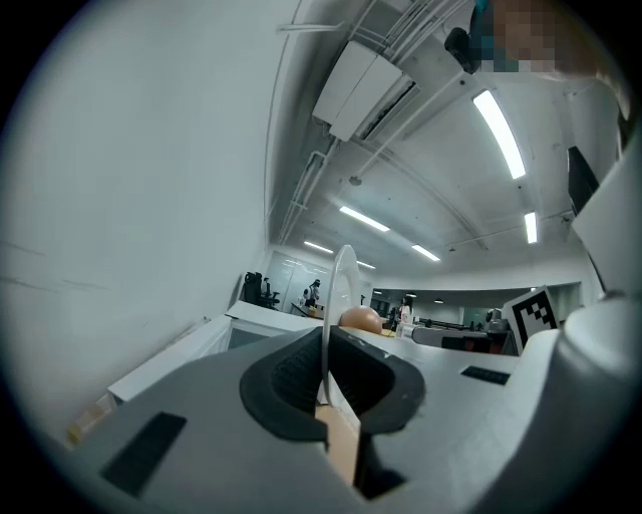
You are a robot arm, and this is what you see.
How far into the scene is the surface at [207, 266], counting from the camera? roughly 0.88 metres
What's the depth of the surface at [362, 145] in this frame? roughly 1.97 metres
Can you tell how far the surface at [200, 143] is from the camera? roughly 0.37 metres
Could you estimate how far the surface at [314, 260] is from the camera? roughly 5.52 metres
